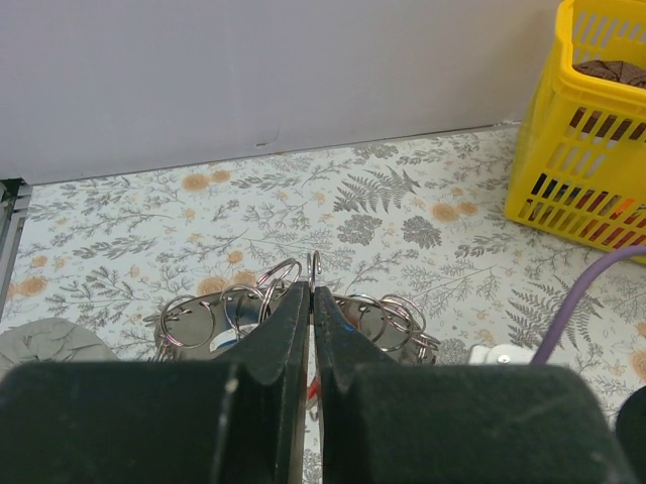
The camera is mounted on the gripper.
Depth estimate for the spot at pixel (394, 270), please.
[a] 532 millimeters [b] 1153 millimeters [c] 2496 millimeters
a
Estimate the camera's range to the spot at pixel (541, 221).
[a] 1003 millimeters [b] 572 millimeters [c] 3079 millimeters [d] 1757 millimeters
b
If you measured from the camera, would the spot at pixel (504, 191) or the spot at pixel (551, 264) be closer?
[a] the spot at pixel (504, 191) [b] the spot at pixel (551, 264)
b
